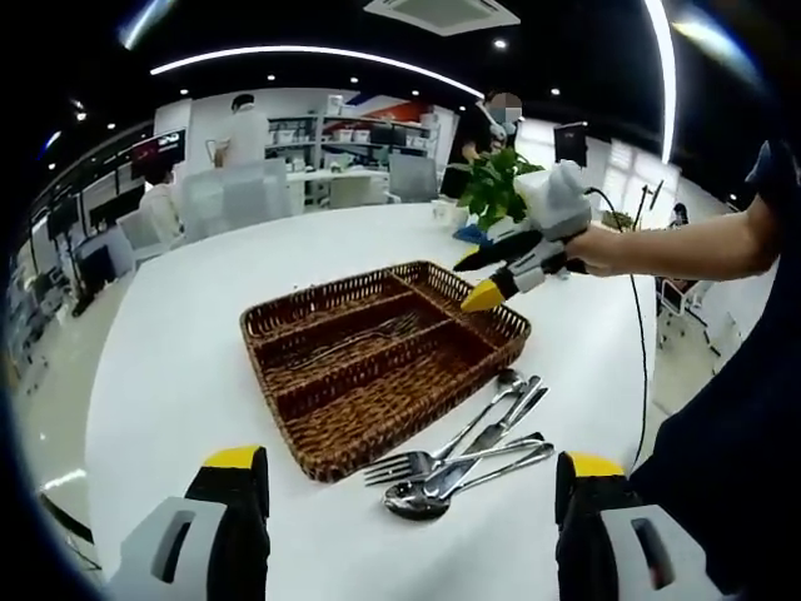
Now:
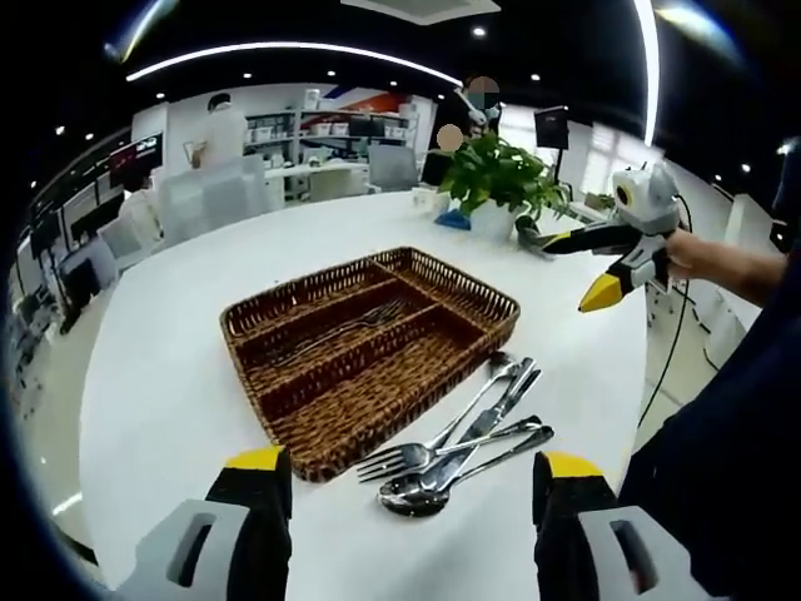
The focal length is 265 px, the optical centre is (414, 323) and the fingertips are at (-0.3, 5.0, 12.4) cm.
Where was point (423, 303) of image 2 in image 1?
[437, 317]
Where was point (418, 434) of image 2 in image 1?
[425, 443]
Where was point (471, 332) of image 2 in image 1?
[482, 348]
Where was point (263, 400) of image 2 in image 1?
[279, 400]
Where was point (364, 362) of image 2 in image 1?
[378, 371]
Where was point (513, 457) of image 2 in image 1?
[515, 471]
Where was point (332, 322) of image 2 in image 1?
[348, 330]
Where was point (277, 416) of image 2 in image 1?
[291, 417]
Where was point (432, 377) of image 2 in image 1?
[442, 389]
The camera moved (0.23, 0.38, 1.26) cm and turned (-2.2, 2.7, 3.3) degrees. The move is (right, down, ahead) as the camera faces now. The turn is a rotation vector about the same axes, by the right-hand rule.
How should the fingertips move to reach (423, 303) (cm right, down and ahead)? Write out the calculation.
In image 1: (437, 317)
Lens distortion: small
Without the rotation = (437, 317) rotated by (2.2, -2.7, -3.3) degrees = (424, 306)
Parallax in y = 306 − 303 = 3 px, too small to triangulate
Depth by eye ≈ 37.0 cm
Right of the camera = (x − centre x) × depth / focal length = (423 − 414) × 37.0 / 265 = 1.3 cm
Down from the camera = (y − centre y) × depth / focal length = (303 − 323) × 37.0 / 265 = -2.8 cm
From the fingertips = (right, down, depth) − fingertips = (1.3, -2.8, 37.0) − (-0.3, 5.0, 12.4) = (1.6, -7.8, 24.6) cm
Is that point where the fingertips would close? no
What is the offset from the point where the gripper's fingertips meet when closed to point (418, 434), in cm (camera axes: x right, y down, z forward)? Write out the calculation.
In image 1: (425, 443)
Lens distortion: small
Without the rotation = (425, 443) rotated by (2.2, -2.7, -3.3) degrees = (419, 430)
Parallax in y = 430 − 434 = -4 px, too small to triangulate
Depth by eye ≈ 24.5 cm
Right of the camera ≈ 0.3 cm
Down from the camera ≈ 10.9 cm
From the fingertips = (right, down, depth) − fingertips = (0.3, 10.9, 24.5) − (-0.3, 5.0, 12.4) = (0.6, 5.9, 12.1) cm
Is that point where the fingertips would close? no
